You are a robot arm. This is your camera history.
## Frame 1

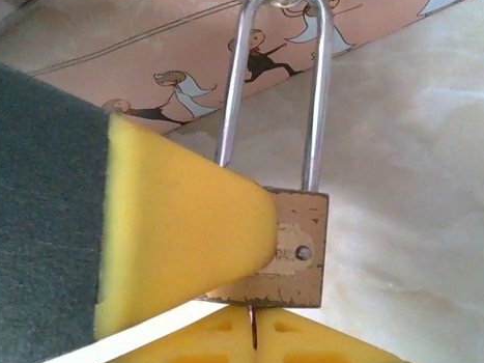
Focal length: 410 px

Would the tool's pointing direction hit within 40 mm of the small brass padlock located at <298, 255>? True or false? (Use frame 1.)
true
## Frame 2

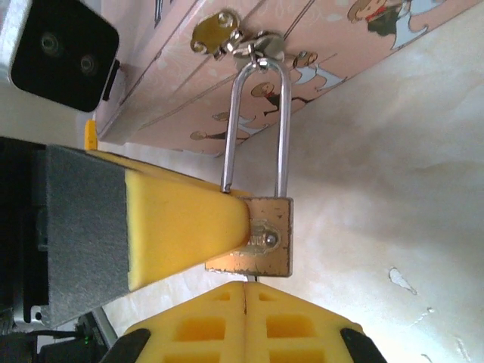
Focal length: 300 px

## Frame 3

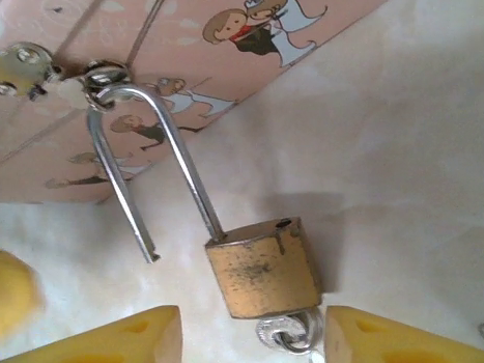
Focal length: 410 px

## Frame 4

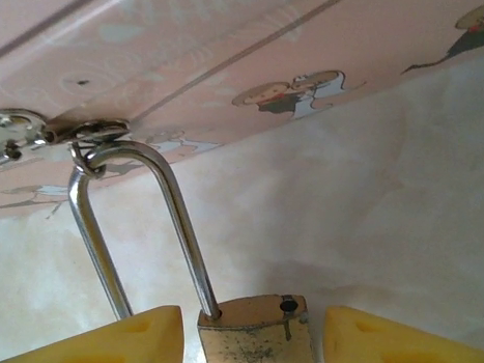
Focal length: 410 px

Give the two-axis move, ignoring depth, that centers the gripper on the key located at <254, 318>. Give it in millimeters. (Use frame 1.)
The offset is 0 mm right and 10 mm up.
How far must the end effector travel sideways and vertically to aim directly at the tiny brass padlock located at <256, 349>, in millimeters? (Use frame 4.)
Correction is 1 mm right and 16 mm down.
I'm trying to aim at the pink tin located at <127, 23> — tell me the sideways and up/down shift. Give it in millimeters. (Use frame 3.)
The offset is 30 mm left and 62 mm up.
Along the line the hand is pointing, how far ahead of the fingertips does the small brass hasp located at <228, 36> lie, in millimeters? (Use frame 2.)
Estimated 47 mm.
